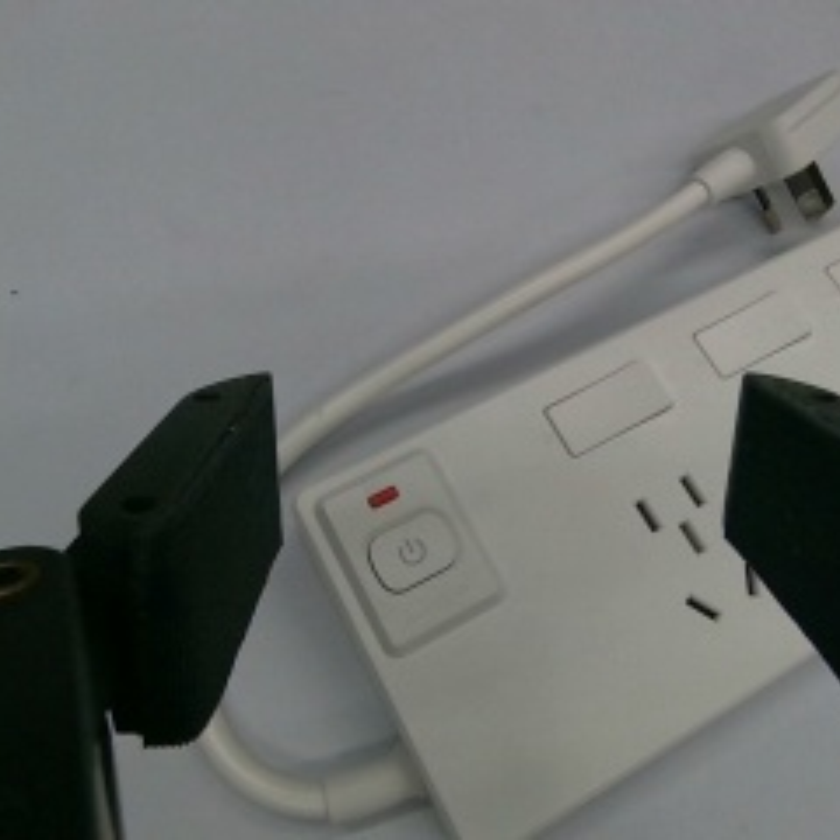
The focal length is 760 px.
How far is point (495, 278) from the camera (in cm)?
22.2
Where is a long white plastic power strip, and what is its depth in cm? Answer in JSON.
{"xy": [565, 621], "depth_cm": 16.5}
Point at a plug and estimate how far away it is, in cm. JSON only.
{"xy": [778, 141], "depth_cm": 20.4}
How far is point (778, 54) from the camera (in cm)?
25.9
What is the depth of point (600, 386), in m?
0.184
